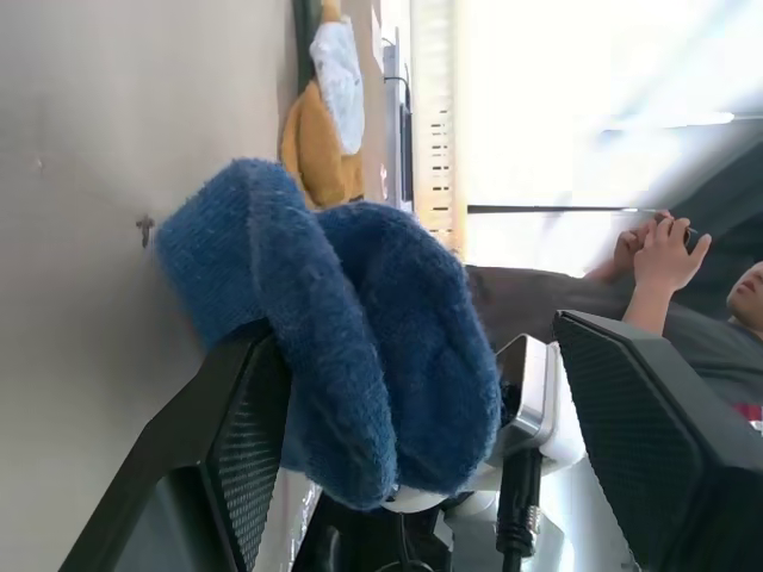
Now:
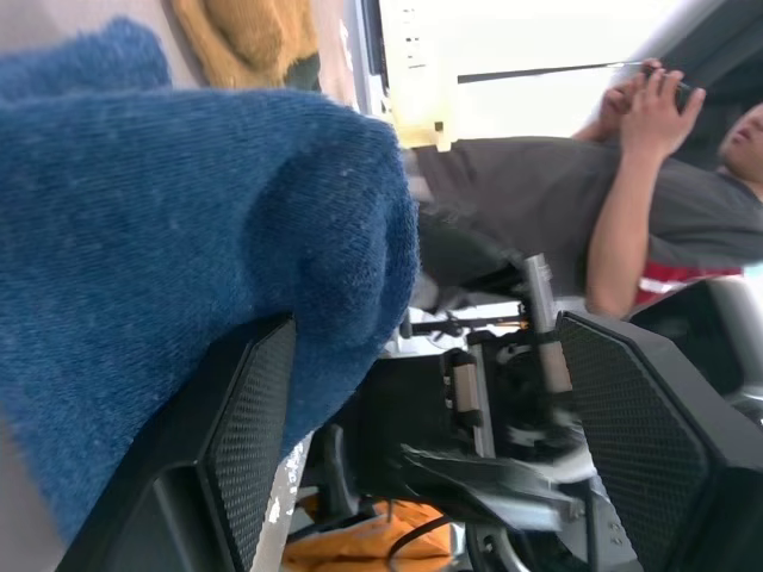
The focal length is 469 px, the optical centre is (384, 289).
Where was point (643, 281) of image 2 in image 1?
hidden
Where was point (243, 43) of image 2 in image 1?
[320, 194]
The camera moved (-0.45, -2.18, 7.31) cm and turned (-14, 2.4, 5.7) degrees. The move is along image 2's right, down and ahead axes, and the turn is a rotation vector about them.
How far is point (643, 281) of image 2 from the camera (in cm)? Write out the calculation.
In image 1: hidden, so can't triangulate
Depth by eye ≈ 89.8 cm
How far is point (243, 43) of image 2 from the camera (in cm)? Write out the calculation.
In image 1: (320, 194)
Lens distortion: small
Without the rotation = (320, 194) rotated by (14, -2.4, -5.7) degrees = (278, 74)
Parallax in x = 278 − 243 = 35 px
Pixels from centre = 278 − 384 = -106 px
Depth = (focal length × move right − pixels from centre × move ahead) / parallax = (469 × (-0.45) − (-106) × 7.31) / 35 = (-211.05 − (-774.86)) / 35 = 563.81 / 35 = 16.1 cm
